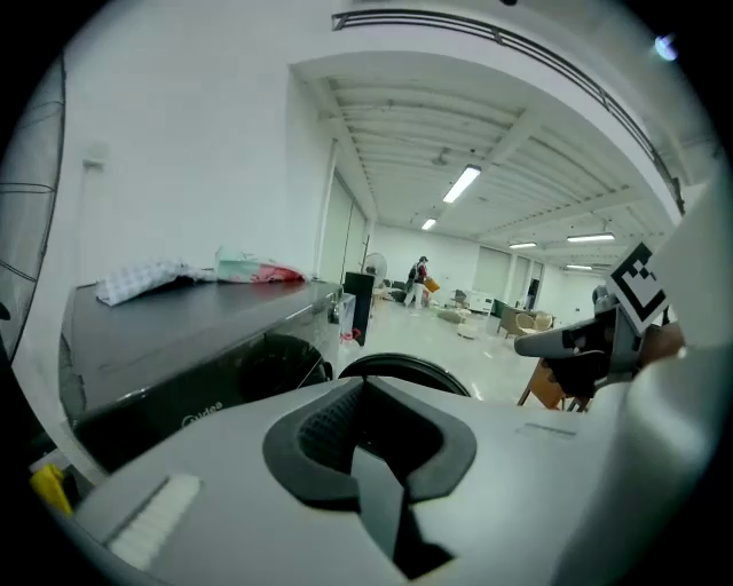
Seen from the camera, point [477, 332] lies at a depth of 12ft.
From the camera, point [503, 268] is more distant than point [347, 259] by 5ft.
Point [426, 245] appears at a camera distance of 18ft.
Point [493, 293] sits 18ft from the camera.
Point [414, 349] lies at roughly 8ft from the camera.
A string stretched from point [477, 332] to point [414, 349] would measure 7ft.
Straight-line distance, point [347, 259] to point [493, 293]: 18ft.
